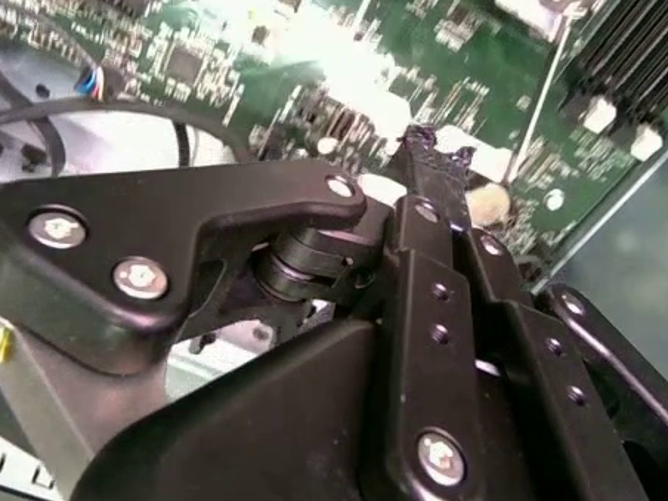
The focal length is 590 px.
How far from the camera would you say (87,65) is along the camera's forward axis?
0.200m

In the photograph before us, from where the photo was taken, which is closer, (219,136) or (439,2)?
(439,2)

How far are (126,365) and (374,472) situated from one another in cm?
3.2

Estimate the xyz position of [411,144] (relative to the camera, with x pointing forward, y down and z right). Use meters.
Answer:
(0.156, -0.029, 0.021)

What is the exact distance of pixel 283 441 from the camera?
0.214 feet

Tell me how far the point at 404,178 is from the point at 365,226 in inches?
1.36

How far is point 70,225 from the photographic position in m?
0.074

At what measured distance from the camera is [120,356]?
7.0cm

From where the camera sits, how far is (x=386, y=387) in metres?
0.071

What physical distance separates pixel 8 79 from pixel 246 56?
0.329ft

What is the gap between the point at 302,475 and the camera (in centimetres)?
6.3

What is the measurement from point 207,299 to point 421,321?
0.120 ft

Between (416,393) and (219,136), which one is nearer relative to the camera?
(416,393)

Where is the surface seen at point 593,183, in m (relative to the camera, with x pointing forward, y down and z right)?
(0.220, -0.026, 0.100)

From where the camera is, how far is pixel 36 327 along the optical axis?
0.232ft

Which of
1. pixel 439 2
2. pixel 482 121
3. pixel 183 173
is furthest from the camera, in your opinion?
pixel 482 121

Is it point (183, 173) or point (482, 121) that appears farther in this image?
point (482, 121)

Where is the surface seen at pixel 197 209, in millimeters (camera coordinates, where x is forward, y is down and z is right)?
(89, -6, -20)

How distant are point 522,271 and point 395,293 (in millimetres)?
163

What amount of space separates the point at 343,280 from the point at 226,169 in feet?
0.105

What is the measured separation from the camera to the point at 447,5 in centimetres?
18.5

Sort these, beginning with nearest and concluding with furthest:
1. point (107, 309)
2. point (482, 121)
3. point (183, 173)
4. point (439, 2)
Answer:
point (107, 309) → point (183, 173) → point (439, 2) → point (482, 121)

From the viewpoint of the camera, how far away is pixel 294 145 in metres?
0.224
